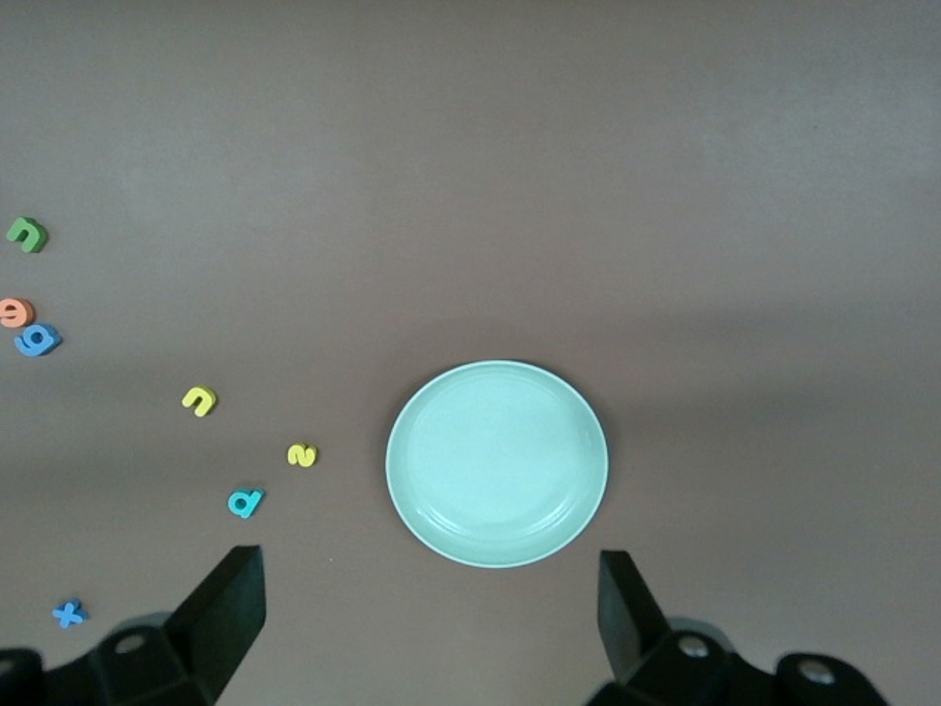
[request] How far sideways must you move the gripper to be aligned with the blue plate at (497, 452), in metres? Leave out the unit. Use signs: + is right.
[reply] 0.036
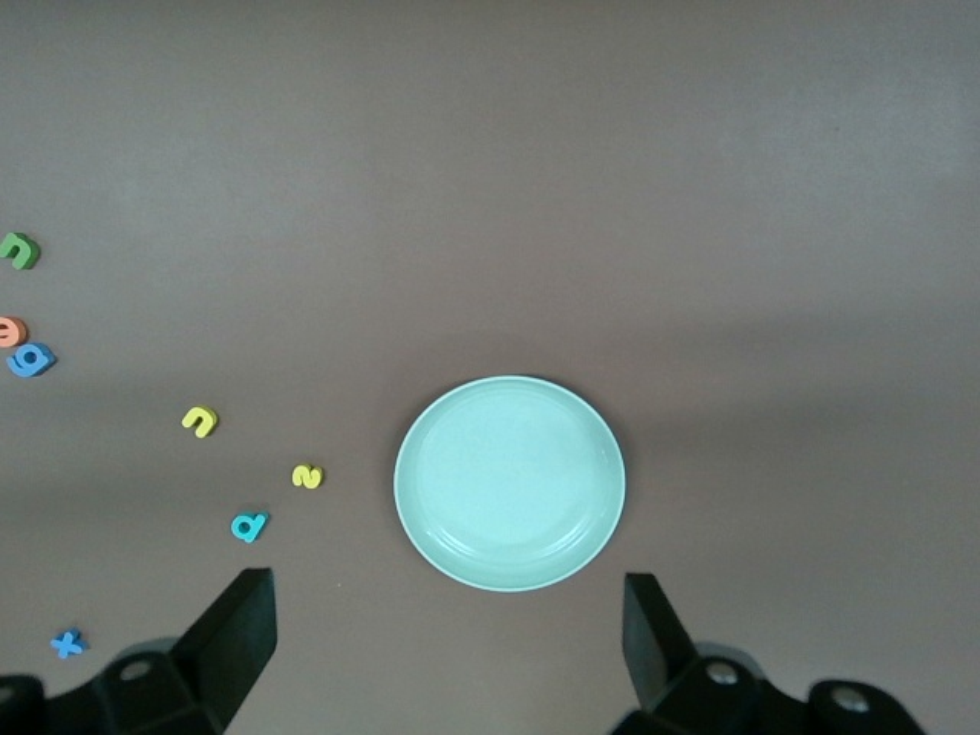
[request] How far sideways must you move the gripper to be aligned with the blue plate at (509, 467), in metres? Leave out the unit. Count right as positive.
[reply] 0.028
